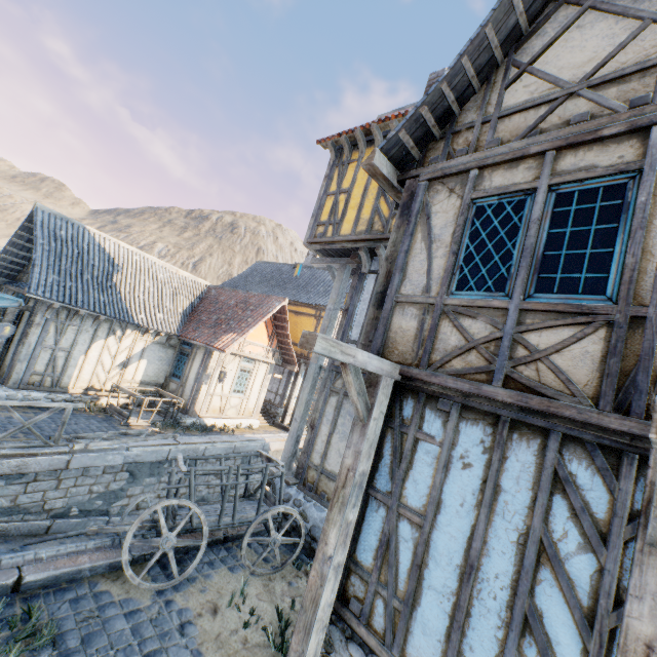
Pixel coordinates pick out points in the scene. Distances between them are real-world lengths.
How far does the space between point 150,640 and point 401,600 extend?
125 inches

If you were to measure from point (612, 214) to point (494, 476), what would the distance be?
2804 mm

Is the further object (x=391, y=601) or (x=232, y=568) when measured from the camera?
(x=232, y=568)

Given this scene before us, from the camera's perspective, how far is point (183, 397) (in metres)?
13.8

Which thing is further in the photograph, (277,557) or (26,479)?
(26,479)

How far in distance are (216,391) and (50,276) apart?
701 centimetres

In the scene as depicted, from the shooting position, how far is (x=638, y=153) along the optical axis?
10.3 feet

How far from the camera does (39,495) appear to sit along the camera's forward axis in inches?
307

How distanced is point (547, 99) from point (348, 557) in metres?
6.13

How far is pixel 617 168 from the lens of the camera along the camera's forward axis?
320cm

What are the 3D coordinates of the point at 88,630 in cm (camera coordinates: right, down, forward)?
(-288, 364, 395)

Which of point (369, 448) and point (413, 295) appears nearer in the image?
point (369, 448)

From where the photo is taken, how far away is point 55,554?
4.89 meters

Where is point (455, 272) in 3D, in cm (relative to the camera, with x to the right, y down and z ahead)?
(159, -70, 412)

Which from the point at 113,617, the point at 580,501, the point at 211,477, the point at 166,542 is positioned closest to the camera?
the point at 580,501

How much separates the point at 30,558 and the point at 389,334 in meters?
6.01

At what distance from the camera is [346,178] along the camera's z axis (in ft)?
28.9

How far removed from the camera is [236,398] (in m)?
15.3

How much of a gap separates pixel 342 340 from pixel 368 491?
4215 millimetres

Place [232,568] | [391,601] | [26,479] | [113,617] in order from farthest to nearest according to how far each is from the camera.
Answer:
[26,479], [232,568], [113,617], [391,601]

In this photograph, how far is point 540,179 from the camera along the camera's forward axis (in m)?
3.69

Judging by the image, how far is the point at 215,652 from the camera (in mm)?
4156

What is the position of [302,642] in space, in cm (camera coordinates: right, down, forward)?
(-29, 353, 369)
